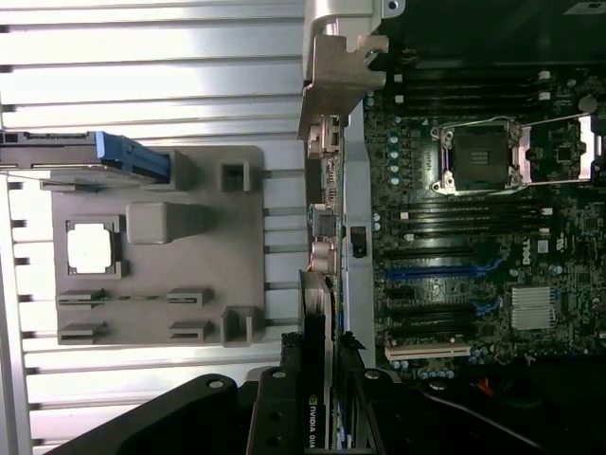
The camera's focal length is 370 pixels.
Give the depth of point 260,313 relative to the camera. A rough figure will do.
=> About 16 inches.
which of point 338,83 and the gpu at 318,313 does the camera see from farther away
=> The gpu at 318,313.
Please tell me the depth of point 578,274 as seen from the camera. A rough figure will do.
=> About 16 inches.
What is the depth value of point 152,270? A rough figure will do.
=> About 15 inches.
Please report the distance between the lens and point 70,64. A rough figure will do.
=> About 15 inches.
Camera-to-point 574,279 range? A rough figure will do.
=> About 16 inches.
